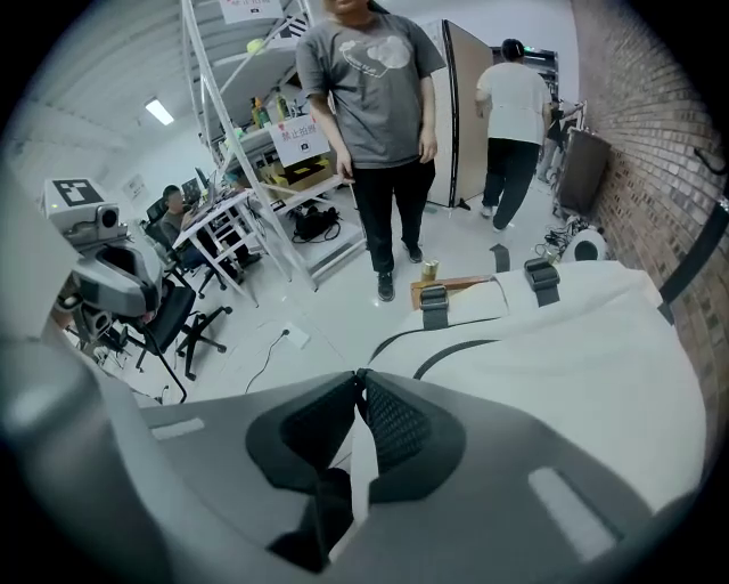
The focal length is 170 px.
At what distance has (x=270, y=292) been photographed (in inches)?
53.93

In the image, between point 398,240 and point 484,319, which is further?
point 398,240

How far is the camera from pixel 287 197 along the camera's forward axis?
0.95m

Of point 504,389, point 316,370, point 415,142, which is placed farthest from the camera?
point 316,370

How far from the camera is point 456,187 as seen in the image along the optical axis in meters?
1.54

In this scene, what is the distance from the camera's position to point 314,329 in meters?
1.06

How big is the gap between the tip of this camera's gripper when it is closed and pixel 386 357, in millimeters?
106

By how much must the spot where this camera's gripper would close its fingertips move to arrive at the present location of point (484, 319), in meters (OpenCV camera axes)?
(0.126, -0.024, 0.040)

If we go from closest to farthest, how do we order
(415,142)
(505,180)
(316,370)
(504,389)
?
1. (504,389)
2. (415,142)
3. (316,370)
4. (505,180)

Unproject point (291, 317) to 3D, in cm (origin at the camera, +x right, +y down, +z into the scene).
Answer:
(-51.1, 19.6, 115.9)

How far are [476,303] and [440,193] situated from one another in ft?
6.60

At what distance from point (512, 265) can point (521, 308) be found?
4.587ft

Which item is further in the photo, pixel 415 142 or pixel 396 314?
pixel 396 314

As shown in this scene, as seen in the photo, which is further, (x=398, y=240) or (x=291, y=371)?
(x=398, y=240)

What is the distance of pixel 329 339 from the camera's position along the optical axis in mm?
1004

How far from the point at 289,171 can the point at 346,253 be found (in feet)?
2.33

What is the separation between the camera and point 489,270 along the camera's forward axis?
3.603 ft

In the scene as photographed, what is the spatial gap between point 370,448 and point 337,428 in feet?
0.45

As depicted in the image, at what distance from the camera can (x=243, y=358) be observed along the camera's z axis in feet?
3.28

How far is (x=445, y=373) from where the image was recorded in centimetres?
13.3

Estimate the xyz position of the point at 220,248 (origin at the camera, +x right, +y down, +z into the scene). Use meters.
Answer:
(-0.929, -0.273, 0.916)

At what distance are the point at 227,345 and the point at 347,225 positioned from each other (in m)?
1.41

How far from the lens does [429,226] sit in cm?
156.0

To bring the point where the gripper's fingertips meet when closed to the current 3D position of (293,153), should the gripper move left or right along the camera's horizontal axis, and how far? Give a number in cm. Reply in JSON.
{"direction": "left", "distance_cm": 34.9}

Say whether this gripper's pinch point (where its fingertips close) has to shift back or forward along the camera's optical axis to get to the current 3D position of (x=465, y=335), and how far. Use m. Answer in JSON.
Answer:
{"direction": "forward", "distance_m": 0.041}

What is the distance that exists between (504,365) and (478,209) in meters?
2.19

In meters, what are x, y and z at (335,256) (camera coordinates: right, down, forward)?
(-0.229, -0.281, 1.399)
